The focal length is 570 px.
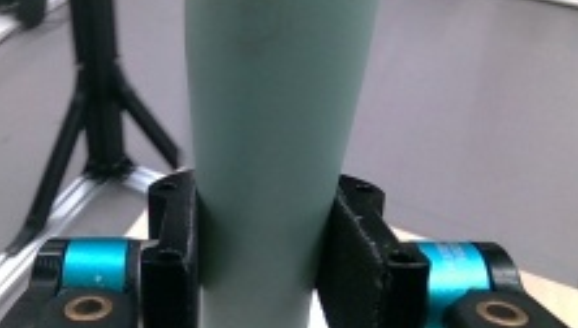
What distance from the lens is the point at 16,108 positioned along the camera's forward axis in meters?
1.662

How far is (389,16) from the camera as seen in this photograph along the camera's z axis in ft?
8.044

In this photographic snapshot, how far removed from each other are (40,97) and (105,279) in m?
1.831

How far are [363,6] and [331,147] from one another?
0.021m

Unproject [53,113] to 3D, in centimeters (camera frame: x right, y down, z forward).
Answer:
(-72.9, -15.9, 167.3)

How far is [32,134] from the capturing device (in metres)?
1.579

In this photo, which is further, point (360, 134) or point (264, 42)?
point (360, 134)

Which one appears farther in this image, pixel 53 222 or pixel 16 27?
pixel 16 27

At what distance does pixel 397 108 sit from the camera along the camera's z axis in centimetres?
191.2

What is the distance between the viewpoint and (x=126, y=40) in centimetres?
205.5

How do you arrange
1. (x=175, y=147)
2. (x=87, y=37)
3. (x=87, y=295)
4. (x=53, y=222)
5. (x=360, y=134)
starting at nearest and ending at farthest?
(x=87, y=295)
(x=87, y=37)
(x=53, y=222)
(x=175, y=147)
(x=360, y=134)

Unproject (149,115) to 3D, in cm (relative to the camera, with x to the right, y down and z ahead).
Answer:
(-35.5, -12.2, 140.4)

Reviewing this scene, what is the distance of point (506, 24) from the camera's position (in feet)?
8.260

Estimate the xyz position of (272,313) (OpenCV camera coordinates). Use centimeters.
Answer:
(-0.3, 2.8, 10.4)

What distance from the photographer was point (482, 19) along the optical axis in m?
2.538

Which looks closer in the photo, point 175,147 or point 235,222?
point 235,222

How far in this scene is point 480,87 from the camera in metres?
2.086

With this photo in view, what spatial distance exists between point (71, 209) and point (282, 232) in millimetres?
1382

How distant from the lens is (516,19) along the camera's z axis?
2.576 m

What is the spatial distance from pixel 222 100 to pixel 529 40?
2.571 meters

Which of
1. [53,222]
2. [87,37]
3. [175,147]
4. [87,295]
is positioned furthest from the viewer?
[175,147]

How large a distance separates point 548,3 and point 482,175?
4.667ft

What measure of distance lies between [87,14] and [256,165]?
1.211m
